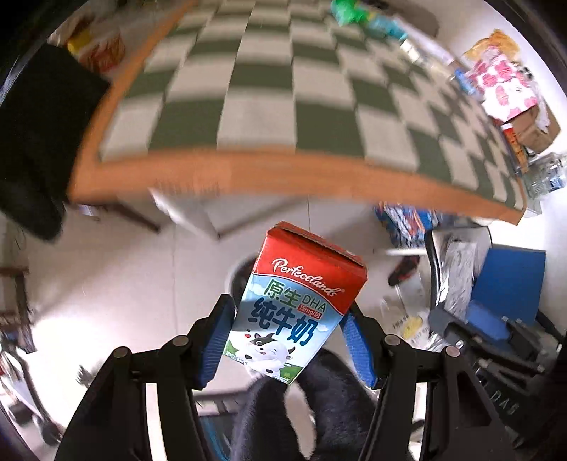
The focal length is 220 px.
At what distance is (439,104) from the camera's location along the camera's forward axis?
0.825 feet

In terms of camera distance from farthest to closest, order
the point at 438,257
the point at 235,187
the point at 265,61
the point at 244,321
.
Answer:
the point at 438,257 > the point at 265,61 > the point at 235,187 > the point at 244,321

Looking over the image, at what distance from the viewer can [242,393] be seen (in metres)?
0.75

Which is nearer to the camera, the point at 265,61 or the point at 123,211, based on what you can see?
the point at 265,61

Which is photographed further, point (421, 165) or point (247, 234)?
point (247, 234)

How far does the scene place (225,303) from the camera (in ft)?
0.34

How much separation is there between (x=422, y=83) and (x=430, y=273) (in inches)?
40.23

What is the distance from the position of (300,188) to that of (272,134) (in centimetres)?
5.8

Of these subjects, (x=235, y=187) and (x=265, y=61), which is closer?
(x=235, y=187)

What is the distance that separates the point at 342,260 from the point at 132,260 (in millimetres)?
978

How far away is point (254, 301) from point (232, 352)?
0.04 metres

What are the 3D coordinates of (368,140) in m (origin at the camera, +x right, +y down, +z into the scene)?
(0.087, -0.106, 0.200)

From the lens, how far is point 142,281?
30.42 inches

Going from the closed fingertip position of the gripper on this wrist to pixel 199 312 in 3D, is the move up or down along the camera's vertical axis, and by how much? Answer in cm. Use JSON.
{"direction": "down", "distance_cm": 25.4}

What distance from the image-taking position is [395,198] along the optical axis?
8.13 inches

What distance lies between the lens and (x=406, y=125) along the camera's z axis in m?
0.22

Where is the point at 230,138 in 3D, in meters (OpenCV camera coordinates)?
(-0.049, -0.092, 0.176)

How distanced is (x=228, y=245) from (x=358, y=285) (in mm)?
810

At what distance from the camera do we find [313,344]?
0.339 feet

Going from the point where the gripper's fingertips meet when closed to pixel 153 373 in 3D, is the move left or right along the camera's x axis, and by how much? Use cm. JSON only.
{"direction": "left", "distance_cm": 4.7}

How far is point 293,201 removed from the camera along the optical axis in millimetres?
931

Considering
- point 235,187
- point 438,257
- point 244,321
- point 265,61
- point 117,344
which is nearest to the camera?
point 244,321

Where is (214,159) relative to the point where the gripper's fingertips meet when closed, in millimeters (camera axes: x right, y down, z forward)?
(-61, -105, 41)

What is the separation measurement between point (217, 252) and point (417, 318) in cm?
94.1

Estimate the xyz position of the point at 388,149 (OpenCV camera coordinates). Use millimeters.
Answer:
(113, -101, 204)

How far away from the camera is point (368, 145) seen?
0.654ft

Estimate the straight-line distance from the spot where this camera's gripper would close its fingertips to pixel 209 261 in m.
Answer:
0.77
